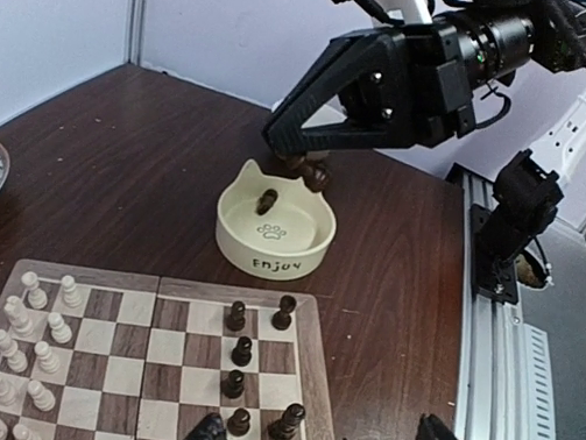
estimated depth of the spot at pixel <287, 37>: 66.2 cm
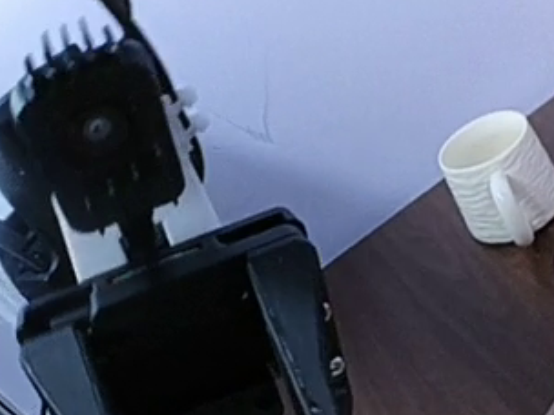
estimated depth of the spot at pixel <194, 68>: 67.2 cm
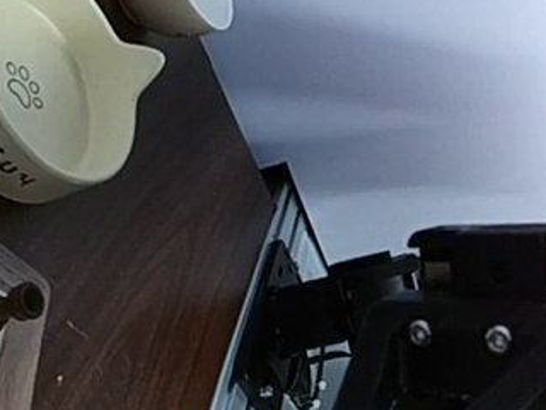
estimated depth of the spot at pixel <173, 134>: 45.9 cm
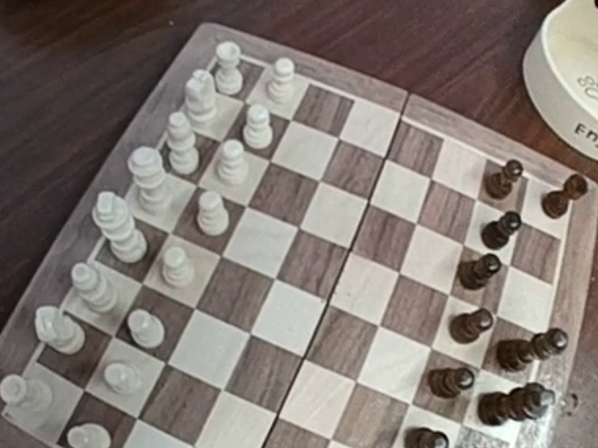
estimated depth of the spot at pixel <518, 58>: 38.2 cm
